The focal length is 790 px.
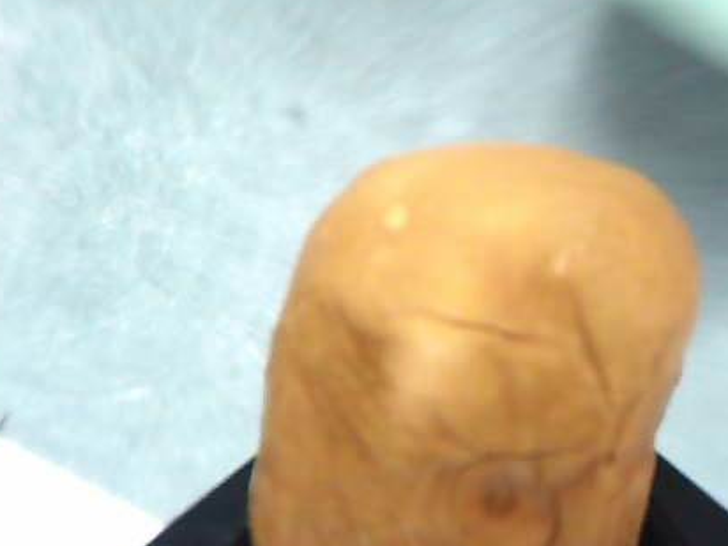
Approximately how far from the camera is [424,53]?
18.3cm

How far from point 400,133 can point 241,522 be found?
118 millimetres

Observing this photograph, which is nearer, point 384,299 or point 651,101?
point 384,299

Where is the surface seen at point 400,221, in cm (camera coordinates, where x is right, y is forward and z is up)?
(0.4, 8.6, 0.6)

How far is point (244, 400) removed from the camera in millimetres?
234

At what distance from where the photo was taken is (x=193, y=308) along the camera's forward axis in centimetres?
22.7

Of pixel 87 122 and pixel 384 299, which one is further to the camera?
pixel 87 122

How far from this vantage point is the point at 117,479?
0.848 ft

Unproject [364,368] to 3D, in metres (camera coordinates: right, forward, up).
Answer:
(0.000, 0.081, -0.010)

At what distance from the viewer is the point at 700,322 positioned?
7.37 inches

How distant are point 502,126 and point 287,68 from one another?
0.054 m

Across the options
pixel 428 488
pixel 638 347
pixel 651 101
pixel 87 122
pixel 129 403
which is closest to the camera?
pixel 428 488

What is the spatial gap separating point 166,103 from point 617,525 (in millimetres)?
161

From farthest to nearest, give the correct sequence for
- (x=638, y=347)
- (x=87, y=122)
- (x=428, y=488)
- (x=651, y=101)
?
(x=87, y=122) → (x=651, y=101) → (x=638, y=347) → (x=428, y=488)

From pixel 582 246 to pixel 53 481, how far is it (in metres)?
0.233

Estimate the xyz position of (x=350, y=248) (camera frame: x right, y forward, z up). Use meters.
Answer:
(-0.001, 0.088, 0.003)

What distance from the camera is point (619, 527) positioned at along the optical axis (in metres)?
0.082

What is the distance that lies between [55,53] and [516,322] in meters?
0.172

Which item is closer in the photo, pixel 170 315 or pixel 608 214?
pixel 608 214

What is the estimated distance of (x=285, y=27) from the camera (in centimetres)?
19.0

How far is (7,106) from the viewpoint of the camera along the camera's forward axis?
0.219 metres

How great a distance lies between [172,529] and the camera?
0.093 meters

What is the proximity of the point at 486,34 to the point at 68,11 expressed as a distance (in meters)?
0.104
